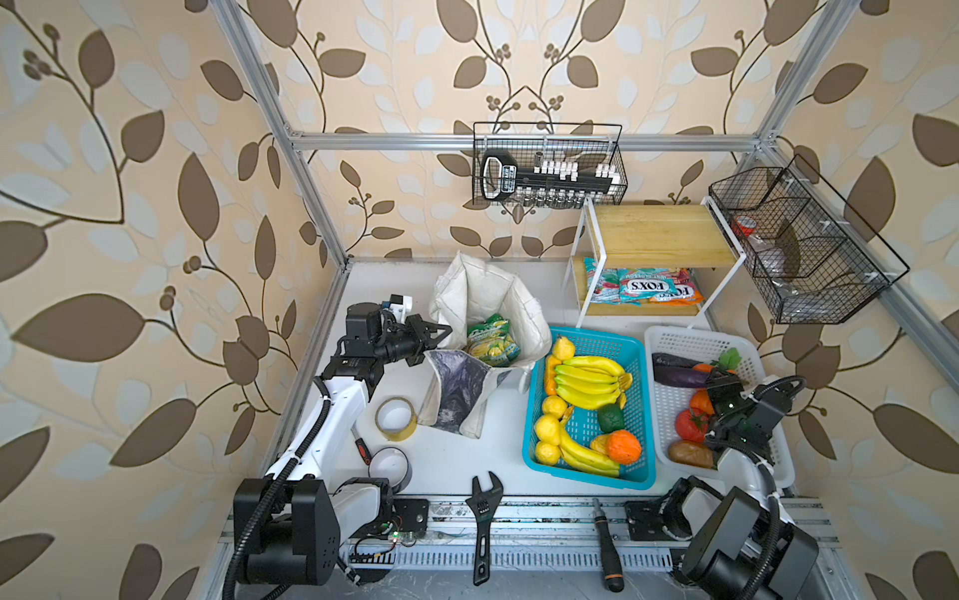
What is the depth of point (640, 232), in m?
0.831
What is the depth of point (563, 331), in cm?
92.8
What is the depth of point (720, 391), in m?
0.763
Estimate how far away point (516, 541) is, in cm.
73.4
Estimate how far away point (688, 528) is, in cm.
69.3
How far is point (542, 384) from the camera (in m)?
0.923
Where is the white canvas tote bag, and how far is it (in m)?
(500, 331), 0.911 m
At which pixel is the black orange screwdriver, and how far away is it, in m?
(611, 561), 0.695 m
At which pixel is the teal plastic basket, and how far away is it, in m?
(627, 347), 0.912 m
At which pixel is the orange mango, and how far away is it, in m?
(551, 361), 0.939 m
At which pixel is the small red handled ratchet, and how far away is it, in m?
(364, 451), 0.841 m
